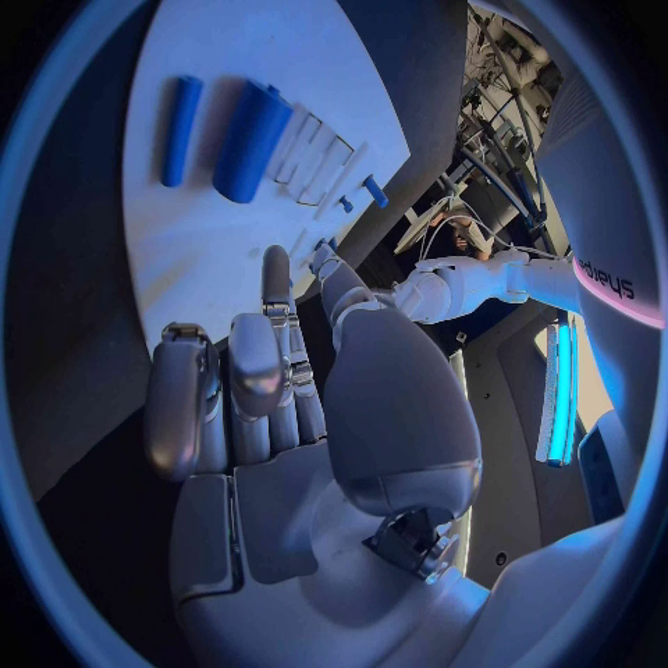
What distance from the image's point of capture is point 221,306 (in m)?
0.24

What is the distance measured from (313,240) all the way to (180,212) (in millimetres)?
224

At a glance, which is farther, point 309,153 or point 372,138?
point 372,138

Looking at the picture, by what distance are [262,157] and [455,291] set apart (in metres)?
0.39

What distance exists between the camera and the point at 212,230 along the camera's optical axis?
5.45 inches

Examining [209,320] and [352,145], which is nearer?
[352,145]

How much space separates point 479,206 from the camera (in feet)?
3.21

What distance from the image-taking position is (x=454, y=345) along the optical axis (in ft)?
9.20

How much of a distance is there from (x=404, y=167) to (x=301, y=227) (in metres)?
0.25

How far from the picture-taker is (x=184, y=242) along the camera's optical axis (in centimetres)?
12.2

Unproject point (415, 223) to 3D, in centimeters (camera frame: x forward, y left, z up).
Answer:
(145.1, -76.8, 78.7)

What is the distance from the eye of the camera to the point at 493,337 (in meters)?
2.25

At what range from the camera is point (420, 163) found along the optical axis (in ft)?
1.11

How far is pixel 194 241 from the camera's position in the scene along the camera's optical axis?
0.428 ft

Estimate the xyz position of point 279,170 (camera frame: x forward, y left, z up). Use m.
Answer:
(0.132, 0.042, 0.111)

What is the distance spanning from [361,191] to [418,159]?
19.5cm

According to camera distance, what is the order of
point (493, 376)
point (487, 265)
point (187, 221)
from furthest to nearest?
point (493, 376) > point (487, 265) > point (187, 221)

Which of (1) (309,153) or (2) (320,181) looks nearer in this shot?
(1) (309,153)

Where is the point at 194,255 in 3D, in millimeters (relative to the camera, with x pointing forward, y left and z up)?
(141, 124, 58)

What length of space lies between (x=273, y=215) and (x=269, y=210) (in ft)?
0.04

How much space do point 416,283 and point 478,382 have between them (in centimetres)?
258.4

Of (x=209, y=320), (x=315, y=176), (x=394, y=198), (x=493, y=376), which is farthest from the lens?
(x=493, y=376)

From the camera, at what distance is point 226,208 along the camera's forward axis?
0.13 meters
